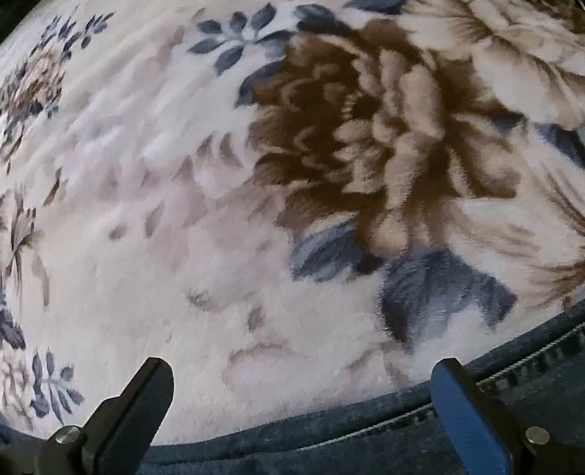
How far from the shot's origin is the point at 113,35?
0.27m

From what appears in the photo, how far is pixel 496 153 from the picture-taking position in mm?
163

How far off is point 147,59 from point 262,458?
286 millimetres

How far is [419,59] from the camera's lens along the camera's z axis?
189mm

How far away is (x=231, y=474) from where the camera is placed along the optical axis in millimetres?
149

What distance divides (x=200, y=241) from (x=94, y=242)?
3.31 inches

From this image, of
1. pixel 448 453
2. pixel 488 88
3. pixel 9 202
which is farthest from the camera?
pixel 9 202

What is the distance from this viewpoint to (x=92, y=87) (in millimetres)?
245

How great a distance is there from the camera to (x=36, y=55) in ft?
1.07

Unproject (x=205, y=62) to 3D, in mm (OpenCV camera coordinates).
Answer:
(-61, -125, 223)

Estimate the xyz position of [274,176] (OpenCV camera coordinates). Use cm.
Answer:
(-0.9, -3.3, 18.5)

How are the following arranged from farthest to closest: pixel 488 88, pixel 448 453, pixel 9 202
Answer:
pixel 9 202, pixel 488 88, pixel 448 453

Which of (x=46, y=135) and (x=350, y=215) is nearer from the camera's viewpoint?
(x=350, y=215)

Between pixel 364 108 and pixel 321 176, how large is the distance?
0.05 m

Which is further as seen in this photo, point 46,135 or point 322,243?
point 46,135

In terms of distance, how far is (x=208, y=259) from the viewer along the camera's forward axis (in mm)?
182

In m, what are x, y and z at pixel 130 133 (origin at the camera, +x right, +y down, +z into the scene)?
(-0.114, -0.074, 0.221)

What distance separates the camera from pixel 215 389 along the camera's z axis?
0.16m

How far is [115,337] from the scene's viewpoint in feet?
0.61

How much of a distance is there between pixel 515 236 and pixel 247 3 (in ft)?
0.83

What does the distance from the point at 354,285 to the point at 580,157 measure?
157 mm

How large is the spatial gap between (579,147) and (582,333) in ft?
0.36

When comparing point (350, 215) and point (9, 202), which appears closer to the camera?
point (350, 215)
